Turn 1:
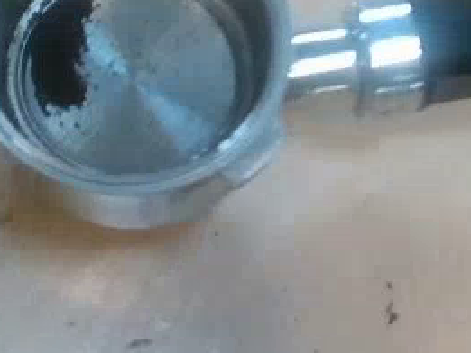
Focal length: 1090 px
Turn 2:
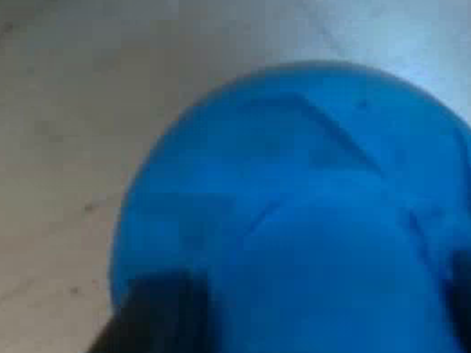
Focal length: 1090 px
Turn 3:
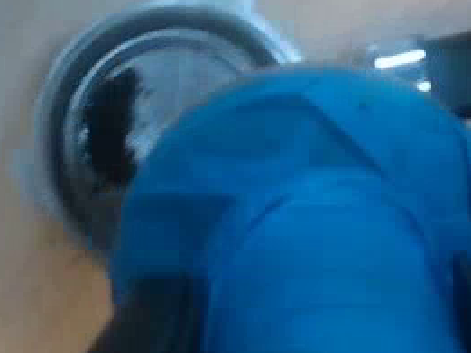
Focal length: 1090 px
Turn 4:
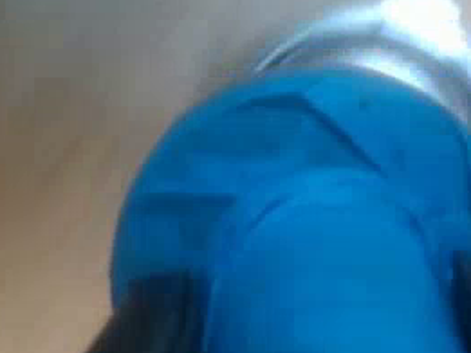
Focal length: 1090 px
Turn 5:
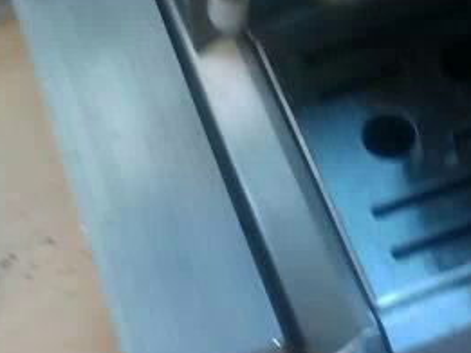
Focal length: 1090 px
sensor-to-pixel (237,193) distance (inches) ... 14.8
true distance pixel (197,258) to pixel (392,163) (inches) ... 2.9
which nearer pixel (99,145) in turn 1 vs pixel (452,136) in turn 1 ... pixel (99,145) in turn 1
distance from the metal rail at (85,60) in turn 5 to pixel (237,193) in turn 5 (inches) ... 3.0
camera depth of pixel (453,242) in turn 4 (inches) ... 4.6
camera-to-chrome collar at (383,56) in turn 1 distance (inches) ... 9.2
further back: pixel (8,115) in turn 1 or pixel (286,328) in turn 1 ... pixel (286,328) in turn 1
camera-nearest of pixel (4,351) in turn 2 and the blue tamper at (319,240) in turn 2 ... blue tamper at (319,240) in turn 2
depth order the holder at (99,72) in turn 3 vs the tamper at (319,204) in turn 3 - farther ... holder
